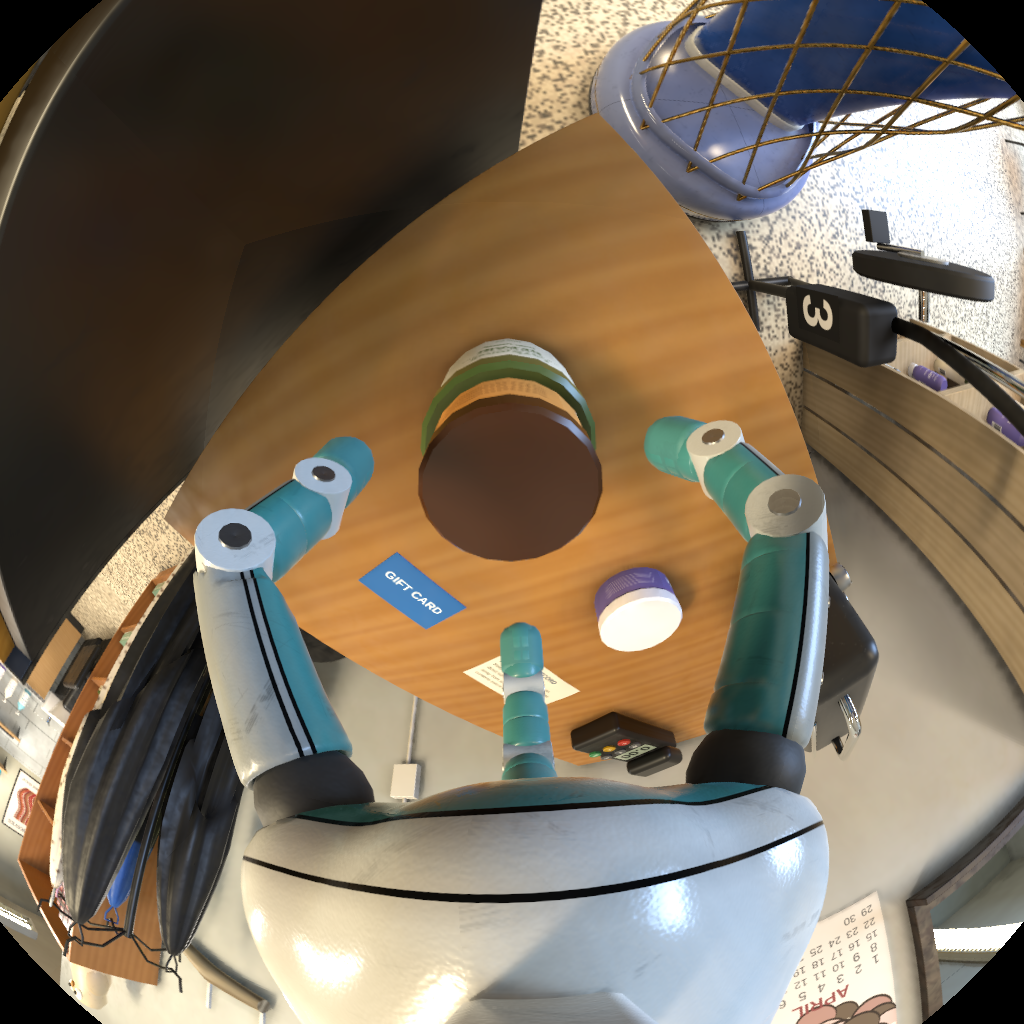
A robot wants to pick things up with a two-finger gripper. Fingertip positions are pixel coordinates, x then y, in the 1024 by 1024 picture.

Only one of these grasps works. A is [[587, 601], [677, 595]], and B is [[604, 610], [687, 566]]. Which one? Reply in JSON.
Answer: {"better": "A", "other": "finger_hits_object"}

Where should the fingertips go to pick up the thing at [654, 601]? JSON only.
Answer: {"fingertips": [[587, 616], [680, 583]]}

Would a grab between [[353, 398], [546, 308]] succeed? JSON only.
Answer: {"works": false, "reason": "misses"}

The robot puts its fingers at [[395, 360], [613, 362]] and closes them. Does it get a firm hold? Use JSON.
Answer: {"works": false, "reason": "slips"}

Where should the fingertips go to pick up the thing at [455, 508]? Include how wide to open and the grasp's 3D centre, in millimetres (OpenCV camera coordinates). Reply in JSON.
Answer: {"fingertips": [[410, 460], [605, 453]], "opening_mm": 90, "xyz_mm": [-2, -25, 177]}

